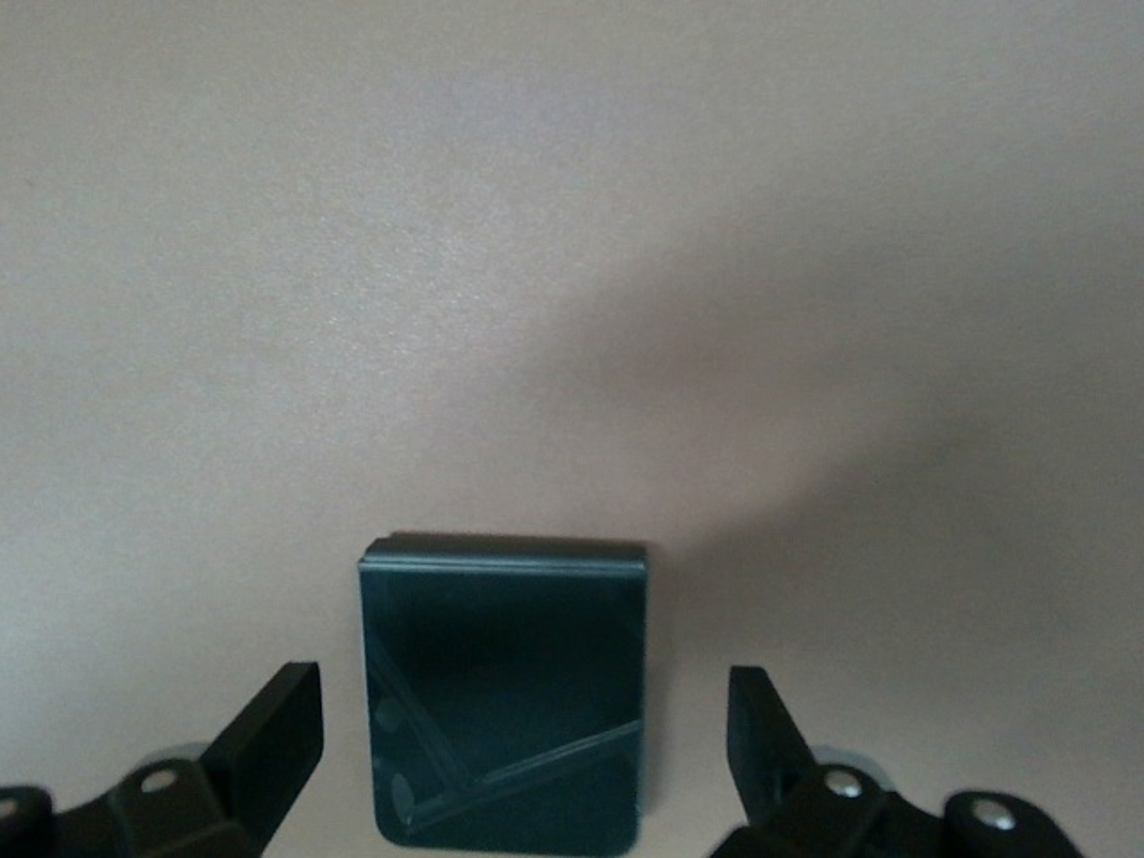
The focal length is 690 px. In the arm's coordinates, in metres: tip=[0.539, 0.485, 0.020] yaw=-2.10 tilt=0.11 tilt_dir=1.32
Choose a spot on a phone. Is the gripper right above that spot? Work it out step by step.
Phone: at (503, 698)
Where the gripper would land: (540, 654)
Offset right in the picture ≈ -0.010 m
Offset up in the picture ≈ -0.012 m
Picture right, in the arm's axes = (cos(yaw), sin(yaw)) = (cos(-2.10), sin(-2.10)) = (-0.505, -0.863)
Picture up, in the arm's axes = (-sin(yaw), cos(yaw)) = (0.863, -0.505)
Move = offset right × picture right + offset up × picture up = -0.010 × (-0.505, -0.863) + (-0.012) × (0.863, -0.505) = (-0.005, 0.015) m
Target = tip + move = (0.539, 0.485) + (-0.005, 0.015) = (0.534, 0.500) m
Distance to move = √((-0.005)² + 0.015²) = 0.016 m
Lined up (within 0.02 m)? 0.016 < 0.02, so yes
